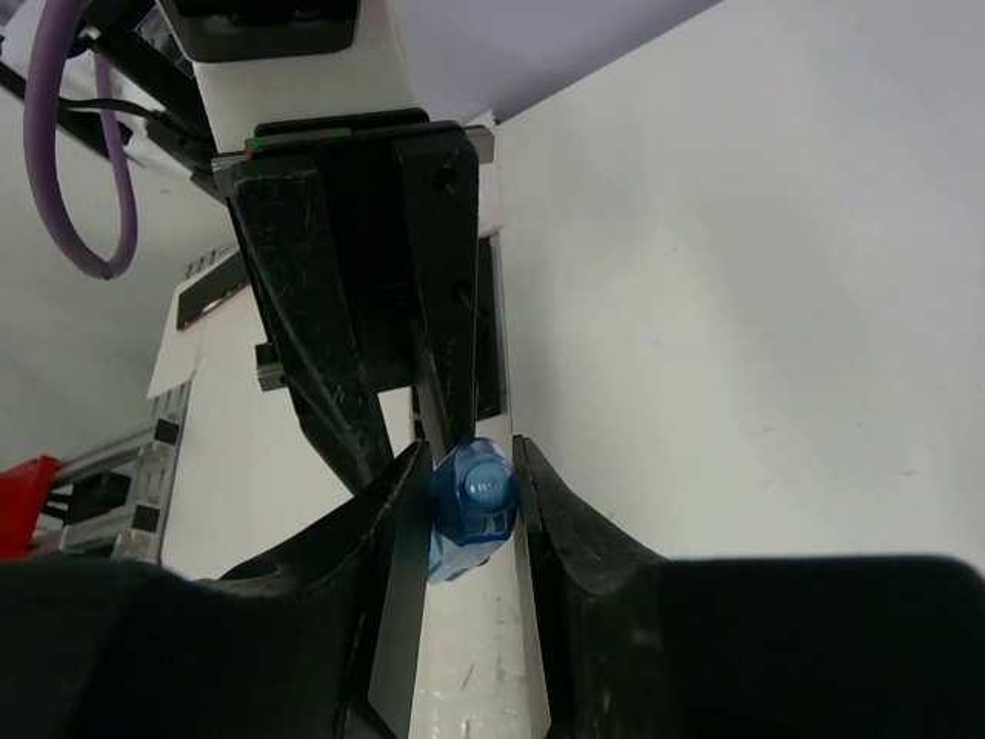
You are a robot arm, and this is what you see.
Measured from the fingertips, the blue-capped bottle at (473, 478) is 0.9 in away.
